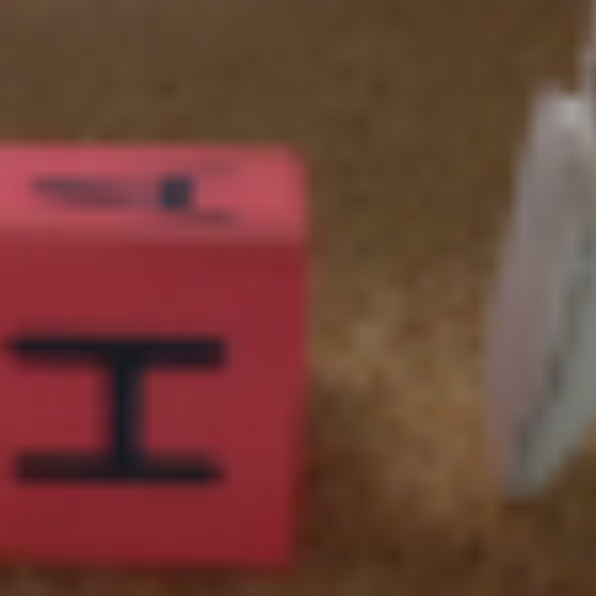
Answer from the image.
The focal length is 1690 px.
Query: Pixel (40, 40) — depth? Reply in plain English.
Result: The z-distance from the camera to pixel (40, 40) is 351 millimetres.
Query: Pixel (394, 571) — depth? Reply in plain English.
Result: The z-distance from the camera to pixel (394, 571) is 164 millimetres.
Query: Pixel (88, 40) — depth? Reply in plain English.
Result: The z-distance from the camera to pixel (88, 40) is 354 millimetres.
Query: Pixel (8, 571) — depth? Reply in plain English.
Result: The z-distance from the camera to pixel (8, 571) is 161 millimetres.
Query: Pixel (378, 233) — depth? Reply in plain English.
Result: The z-distance from the camera to pixel (378, 233) is 252 millimetres.
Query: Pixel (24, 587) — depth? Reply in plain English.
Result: The z-distance from the camera to pixel (24, 587) is 157 millimetres.
